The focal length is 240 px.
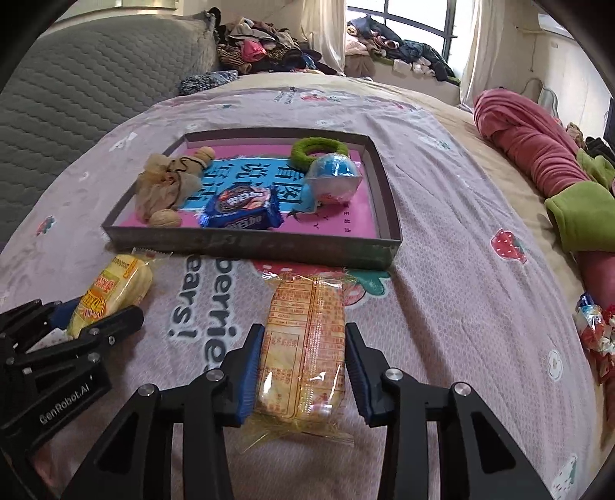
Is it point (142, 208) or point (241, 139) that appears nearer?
point (142, 208)

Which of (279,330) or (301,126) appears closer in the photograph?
(279,330)

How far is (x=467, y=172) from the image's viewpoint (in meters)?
0.332

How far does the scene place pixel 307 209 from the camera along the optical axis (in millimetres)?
239

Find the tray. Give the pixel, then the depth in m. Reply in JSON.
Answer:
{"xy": [250, 244], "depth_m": 0.190}

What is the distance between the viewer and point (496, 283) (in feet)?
0.596

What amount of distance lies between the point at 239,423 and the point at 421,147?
47.3 centimetres

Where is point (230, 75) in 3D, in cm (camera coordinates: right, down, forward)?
(-41.8, -107.7, 93.9)

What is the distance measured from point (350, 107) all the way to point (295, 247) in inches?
19.99

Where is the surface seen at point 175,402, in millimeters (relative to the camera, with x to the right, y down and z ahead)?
(-45, 46, 63)

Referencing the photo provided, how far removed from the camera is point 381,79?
1.837 metres

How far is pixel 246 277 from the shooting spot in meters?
0.189

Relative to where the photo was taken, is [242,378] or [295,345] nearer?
[242,378]

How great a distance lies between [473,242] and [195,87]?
1.250m

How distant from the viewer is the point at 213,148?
0.329m

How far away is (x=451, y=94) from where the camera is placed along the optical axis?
5.747 ft

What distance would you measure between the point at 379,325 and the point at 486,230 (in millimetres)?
212

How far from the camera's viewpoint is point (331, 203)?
8.91 inches
